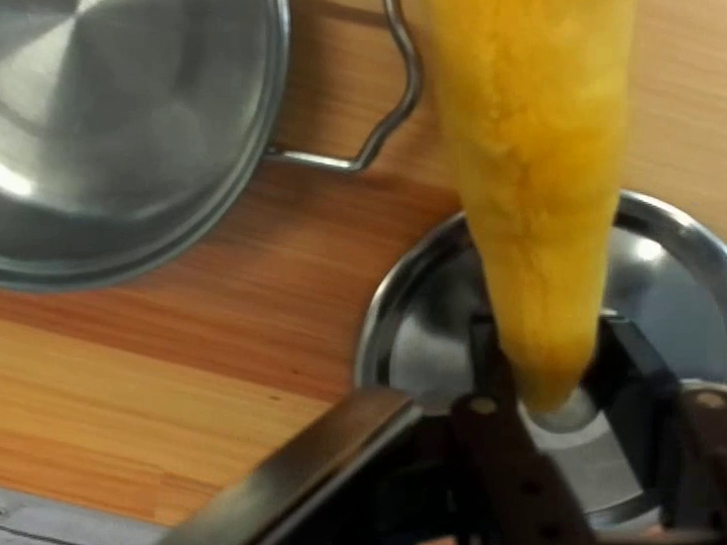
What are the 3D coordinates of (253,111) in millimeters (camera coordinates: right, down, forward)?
(-23, -35, 162)

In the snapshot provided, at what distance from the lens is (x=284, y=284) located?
190mm

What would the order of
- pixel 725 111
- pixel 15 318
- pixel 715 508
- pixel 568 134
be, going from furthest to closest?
pixel 15 318
pixel 725 111
pixel 568 134
pixel 715 508

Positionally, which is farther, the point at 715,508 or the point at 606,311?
the point at 606,311

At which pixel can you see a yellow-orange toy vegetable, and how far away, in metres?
(532,116), 0.122 metres

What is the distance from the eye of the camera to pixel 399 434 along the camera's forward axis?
118 mm

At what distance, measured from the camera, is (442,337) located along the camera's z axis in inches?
7.07

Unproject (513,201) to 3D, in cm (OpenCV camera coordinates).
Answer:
(2.7, -1.3, 13.0)

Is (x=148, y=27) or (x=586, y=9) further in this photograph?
(x=148, y=27)

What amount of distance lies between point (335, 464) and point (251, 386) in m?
0.095

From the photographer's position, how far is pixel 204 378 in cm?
20.1

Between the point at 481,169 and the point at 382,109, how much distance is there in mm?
49

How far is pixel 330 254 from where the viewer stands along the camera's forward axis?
0.186m

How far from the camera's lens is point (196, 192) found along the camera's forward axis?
0.554 ft

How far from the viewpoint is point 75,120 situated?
0.172 metres

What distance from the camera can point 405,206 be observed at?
17.9cm

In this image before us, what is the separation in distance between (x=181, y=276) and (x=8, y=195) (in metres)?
0.042

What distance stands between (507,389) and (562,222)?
3.2 cm

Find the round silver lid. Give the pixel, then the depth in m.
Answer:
[685, 304], 0.171 m
